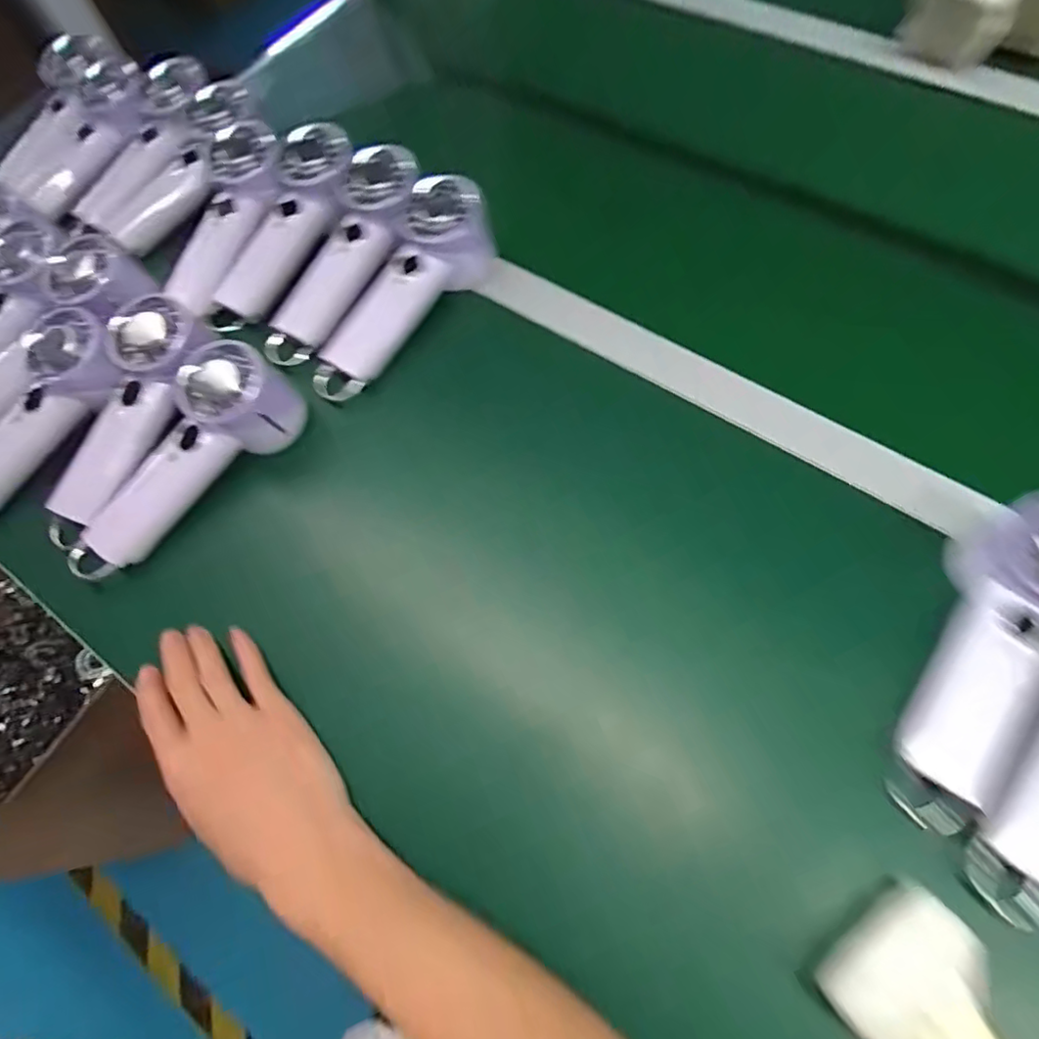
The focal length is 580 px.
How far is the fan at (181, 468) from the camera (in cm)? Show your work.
Edges: (67, 565), (295, 388)
Real size ≈ 20.8 cm
Apparent size = √((295 − 67)² + (565 − 388)²) = 289 px
Depth = focal length × real size ÷ apparent size = 580 × 20.8 ÷ 289 = 41.7 cm
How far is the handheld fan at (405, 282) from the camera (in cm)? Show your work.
Edges: (468, 178), (339, 404)
Real size ≈ 21.3 cm
Apparent size = √((468 − 339)² + (404 − 178)²) = 260 px
Depth = focal length × real size ÷ apparent size = 580 × 21.3 ÷ 260 = 47.5 cm
